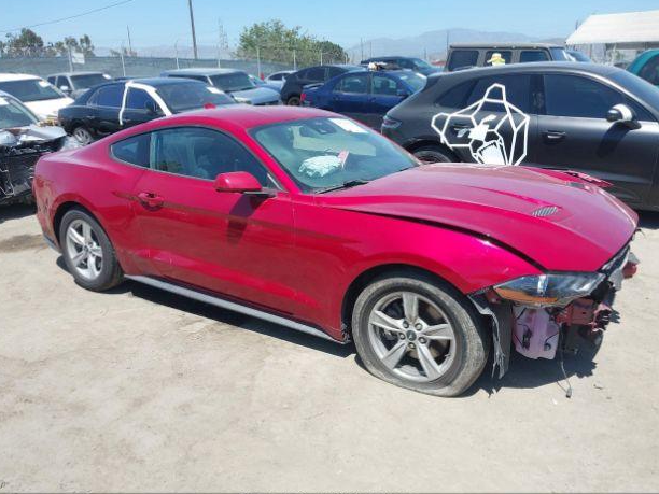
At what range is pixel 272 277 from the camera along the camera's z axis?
12.5 feet

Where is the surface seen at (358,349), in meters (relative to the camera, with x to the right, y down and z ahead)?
(0.17, 0.62, 3.60)

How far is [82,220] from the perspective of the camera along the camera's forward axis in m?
4.99

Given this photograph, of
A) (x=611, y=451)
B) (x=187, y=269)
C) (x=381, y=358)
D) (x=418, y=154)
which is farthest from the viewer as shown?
(x=418, y=154)

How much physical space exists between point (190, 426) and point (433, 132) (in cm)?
470

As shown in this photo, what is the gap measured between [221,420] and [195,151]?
197cm

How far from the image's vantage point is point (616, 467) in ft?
9.17

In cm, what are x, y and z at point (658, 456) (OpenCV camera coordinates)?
(159, 102, 285)

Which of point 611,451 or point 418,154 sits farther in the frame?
point 418,154

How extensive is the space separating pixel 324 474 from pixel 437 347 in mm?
987

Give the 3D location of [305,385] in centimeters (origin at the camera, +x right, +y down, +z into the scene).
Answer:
(-15, 84, 358)

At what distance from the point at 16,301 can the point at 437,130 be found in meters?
4.66

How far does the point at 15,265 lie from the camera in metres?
6.06

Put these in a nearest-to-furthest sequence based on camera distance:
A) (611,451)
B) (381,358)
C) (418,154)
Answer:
(611,451) → (381,358) → (418,154)

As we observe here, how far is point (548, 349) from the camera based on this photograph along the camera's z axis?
3287 mm

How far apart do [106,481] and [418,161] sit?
3073mm

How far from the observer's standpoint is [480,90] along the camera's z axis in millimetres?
6660

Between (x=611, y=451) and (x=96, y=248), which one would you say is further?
(x=96, y=248)

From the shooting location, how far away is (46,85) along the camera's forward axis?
1429cm

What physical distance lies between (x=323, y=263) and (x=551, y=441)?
157 cm

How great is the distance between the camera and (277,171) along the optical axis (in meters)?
3.79

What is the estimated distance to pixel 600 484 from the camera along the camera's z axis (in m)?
2.69

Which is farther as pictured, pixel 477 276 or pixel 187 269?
pixel 187 269
